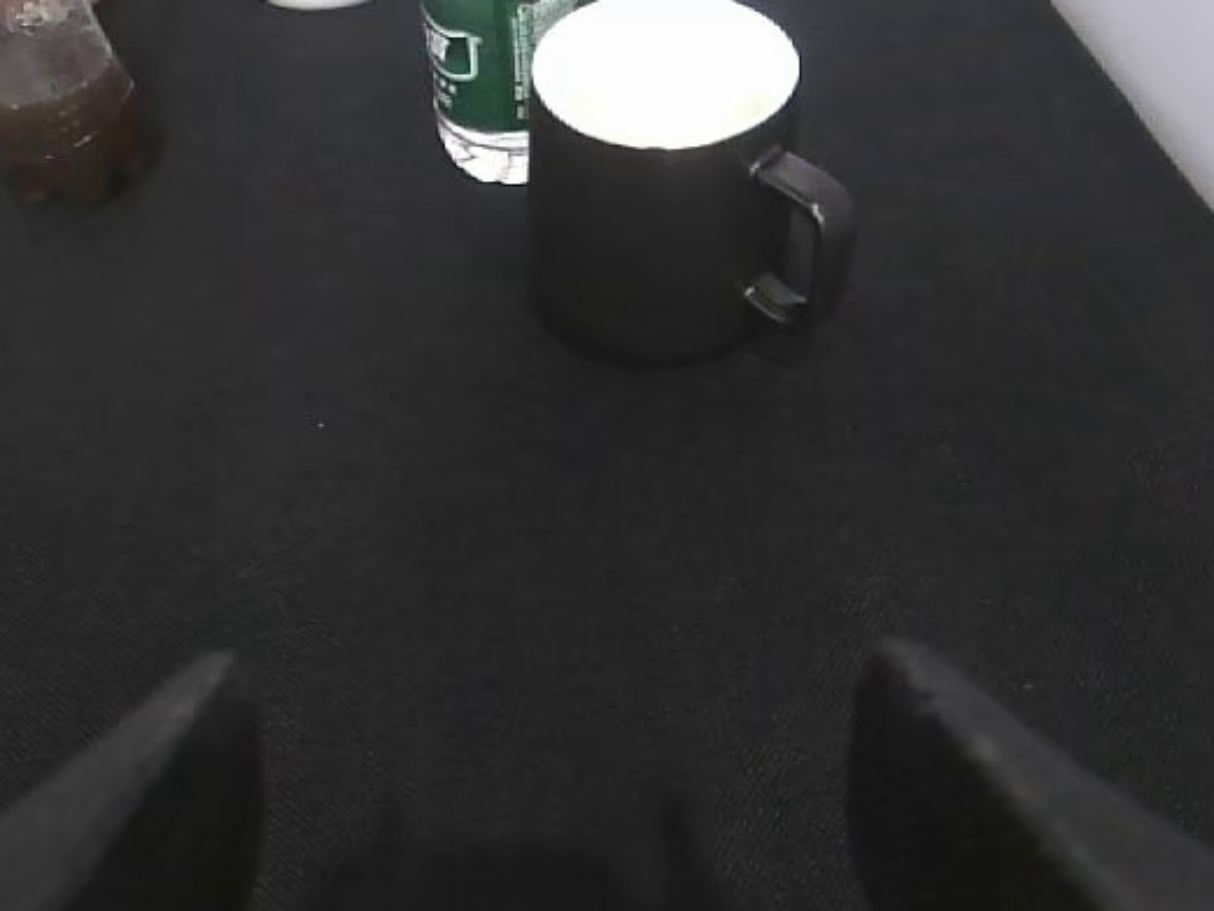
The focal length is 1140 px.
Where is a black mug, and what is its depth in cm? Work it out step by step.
Pixel: (667, 178)
Endpoints: (531, 181), (820, 172)
Apparent size = √((820 − 531)² + (181 − 172)²) = 289 px
Physical size ≈ 7.8 cm
Distance from the camera = focal length × physical size ÷ apparent size = 1140 × 7.8 ÷ 289 = 30.8 cm
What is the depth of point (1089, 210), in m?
0.37
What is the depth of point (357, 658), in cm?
28.6
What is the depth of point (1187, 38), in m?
0.40
